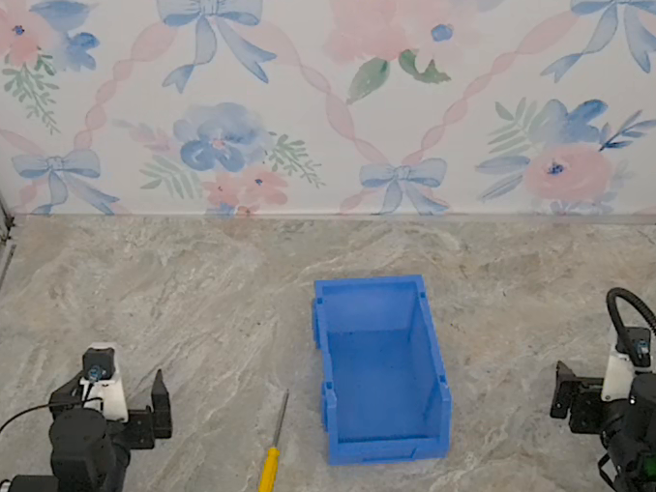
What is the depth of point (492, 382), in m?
1.03
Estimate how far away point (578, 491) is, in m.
0.92
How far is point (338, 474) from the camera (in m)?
0.94
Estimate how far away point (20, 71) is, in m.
1.04
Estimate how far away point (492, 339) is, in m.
1.08
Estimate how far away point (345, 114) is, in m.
1.10
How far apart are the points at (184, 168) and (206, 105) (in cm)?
13.1
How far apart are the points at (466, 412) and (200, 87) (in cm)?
60.5
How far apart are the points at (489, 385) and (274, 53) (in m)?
0.56
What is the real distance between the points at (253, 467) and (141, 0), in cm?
63.9
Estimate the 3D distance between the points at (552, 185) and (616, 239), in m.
0.14
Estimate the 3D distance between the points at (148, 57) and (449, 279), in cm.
56.3
